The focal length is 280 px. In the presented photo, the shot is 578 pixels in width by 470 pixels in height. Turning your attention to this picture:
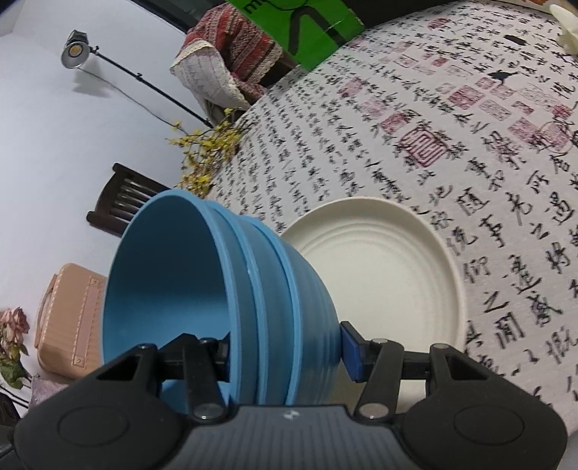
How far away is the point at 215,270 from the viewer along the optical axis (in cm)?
17.8

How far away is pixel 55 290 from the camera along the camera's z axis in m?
0.556

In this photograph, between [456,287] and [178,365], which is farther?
[456,287]

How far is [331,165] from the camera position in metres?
0.354

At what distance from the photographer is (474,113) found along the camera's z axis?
23.0 cm

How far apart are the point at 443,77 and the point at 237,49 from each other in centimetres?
96.9

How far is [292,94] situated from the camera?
0.569m

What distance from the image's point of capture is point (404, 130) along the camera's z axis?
0.951ft

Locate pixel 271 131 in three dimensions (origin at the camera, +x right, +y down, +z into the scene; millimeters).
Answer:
(-34, -208, 538)

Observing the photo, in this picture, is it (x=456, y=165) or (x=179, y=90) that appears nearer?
(x=456, y=165)

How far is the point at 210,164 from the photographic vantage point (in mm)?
653

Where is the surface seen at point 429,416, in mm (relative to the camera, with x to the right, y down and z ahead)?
(31, 39, 47)

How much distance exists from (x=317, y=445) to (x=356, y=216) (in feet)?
0.691

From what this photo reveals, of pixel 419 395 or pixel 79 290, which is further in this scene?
pixel 79 290

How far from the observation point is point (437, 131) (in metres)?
0.256

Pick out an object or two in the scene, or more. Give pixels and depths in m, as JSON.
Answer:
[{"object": "peach-pink suitcase", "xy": [71, 321], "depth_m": 0.549}, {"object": "cream-white plate", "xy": [386, 261], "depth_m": 0.216}]

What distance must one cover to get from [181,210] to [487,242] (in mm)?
215

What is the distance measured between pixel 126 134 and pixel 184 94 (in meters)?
0.481
